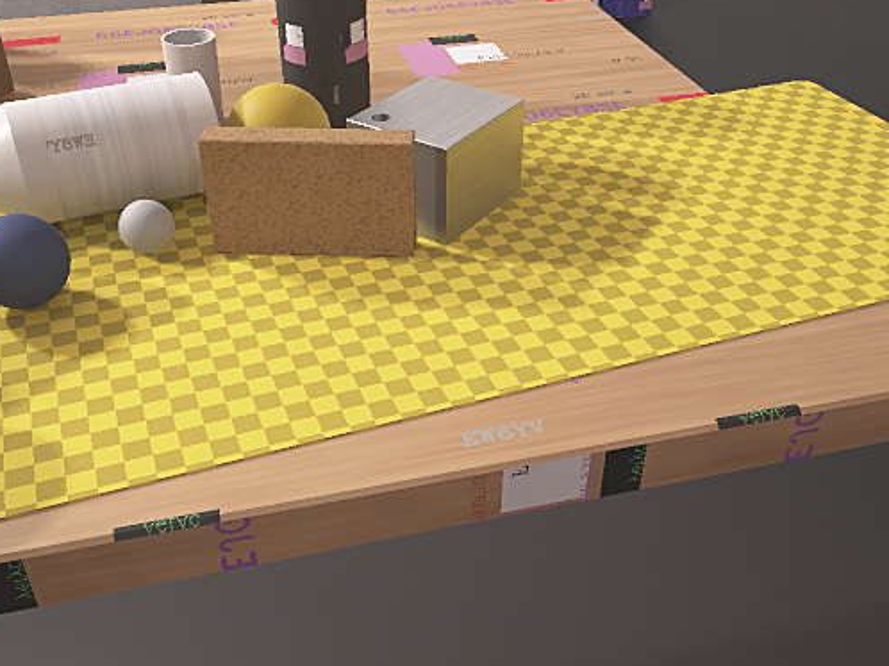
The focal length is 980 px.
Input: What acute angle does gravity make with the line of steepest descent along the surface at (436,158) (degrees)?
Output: 1
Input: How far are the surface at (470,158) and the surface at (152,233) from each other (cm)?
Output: 15.8
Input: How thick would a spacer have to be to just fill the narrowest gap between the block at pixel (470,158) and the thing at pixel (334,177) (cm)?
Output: 0.5
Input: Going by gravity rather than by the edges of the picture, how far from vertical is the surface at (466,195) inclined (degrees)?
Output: 0
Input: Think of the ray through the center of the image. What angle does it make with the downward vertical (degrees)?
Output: 54
